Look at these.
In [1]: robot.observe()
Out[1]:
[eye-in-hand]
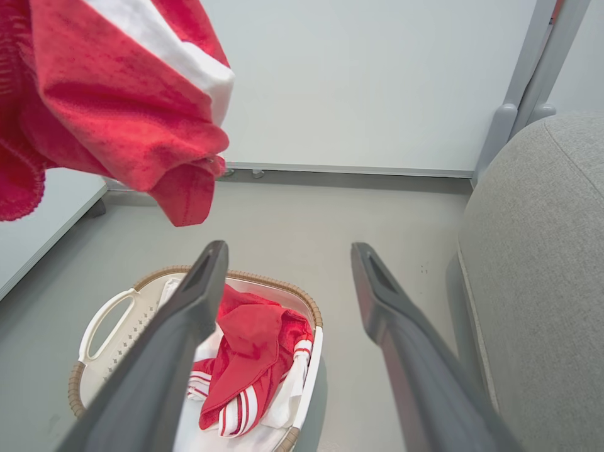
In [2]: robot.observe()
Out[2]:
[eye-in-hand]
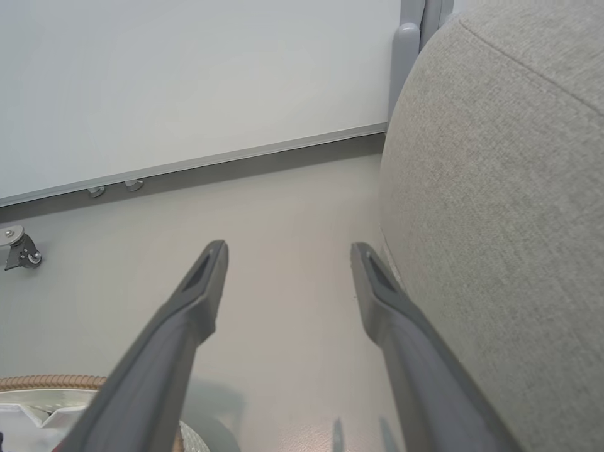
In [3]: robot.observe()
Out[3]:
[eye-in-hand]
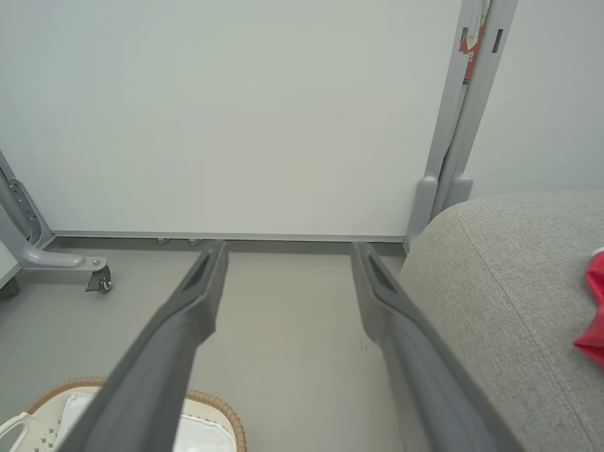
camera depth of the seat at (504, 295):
28.5 centimeters
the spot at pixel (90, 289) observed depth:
65.2 centimeters
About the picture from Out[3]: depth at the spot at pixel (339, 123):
59.8 centimeters
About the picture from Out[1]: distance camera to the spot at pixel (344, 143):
74.0 centimeters
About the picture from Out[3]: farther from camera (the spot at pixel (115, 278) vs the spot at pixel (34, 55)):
The spot at pixel (115, 278)
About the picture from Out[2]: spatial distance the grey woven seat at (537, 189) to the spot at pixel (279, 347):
34.6 centimeters
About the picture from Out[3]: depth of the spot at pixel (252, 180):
67.2 centimeters
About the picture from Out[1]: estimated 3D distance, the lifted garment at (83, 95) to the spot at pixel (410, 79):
64.3 centimeters
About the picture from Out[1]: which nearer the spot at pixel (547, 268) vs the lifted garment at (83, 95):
The lifted garment at (83, 95)
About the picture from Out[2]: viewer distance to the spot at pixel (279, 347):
40.7 centimeters
